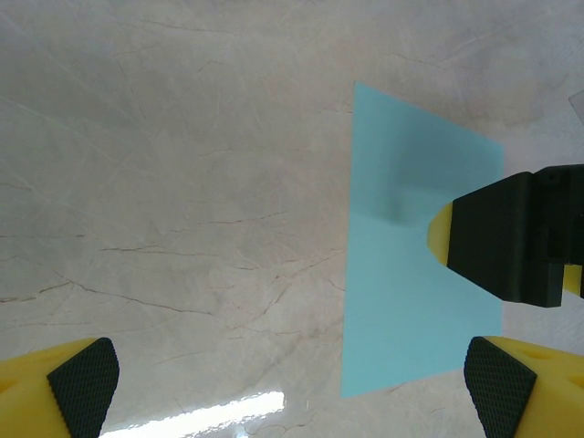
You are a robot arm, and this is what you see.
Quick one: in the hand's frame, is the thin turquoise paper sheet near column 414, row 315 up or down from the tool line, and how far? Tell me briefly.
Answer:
It's 95 mm down in the gripper's frame.
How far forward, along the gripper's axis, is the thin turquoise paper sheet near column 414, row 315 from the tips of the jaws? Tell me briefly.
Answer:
About 125 mm, forward only.
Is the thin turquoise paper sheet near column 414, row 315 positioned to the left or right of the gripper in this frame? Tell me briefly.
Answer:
I'm going with right.
